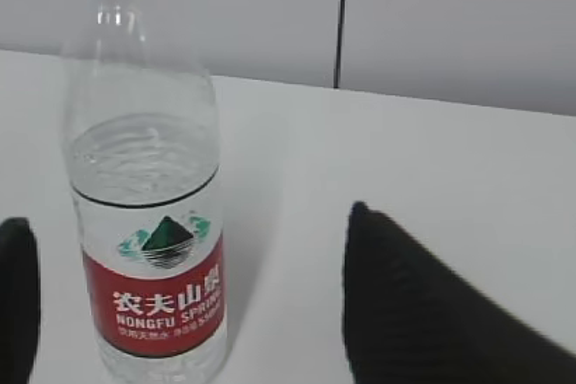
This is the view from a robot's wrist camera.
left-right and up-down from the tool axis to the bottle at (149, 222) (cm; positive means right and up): [-1.4, -7.9]
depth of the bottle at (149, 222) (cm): 27.1
